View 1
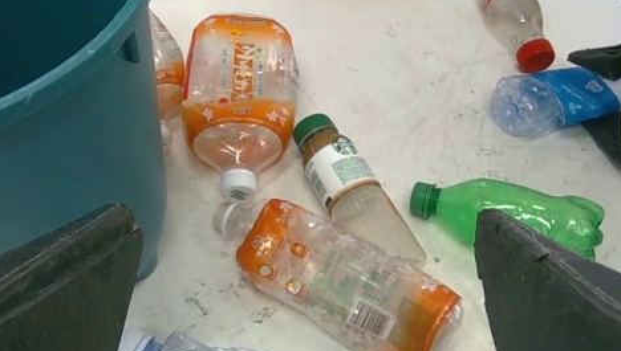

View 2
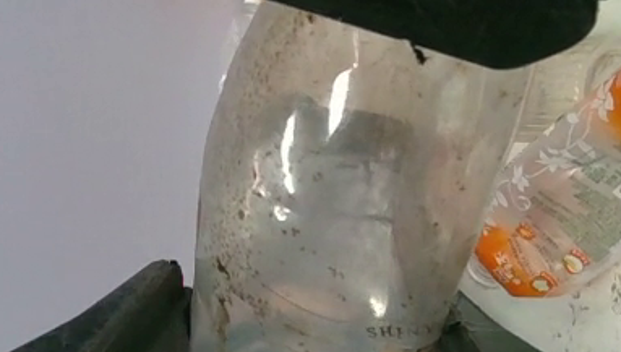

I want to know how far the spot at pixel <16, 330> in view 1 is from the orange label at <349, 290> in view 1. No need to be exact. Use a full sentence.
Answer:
Measured point to point, the spot at pixel <16, 330> in view 1 and the orange label at <349, 290> in view 1 are 360 mm apart.
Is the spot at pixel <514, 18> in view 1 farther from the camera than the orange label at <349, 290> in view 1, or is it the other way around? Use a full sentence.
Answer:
Out of the spot at pixel <514, 18> in view 1 and the orange label at <349, 290> in view 1, the one further from the camera is the spot at pixel <514, 18> in view 1.
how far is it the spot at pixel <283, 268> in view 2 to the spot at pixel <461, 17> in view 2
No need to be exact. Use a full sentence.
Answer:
The vector from the spot at pixel <283, 268> in view 2 to the spot at pixel <461, 17> in view 2 has a length of 52 mm.
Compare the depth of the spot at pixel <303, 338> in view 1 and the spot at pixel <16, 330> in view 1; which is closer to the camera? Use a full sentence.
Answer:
Of the spot at pixel <303, 338> in view 1 and the spot at pixel <16, 330> in view 1, nearest the camera position is the spot at pixel <16, 330> in view 1.
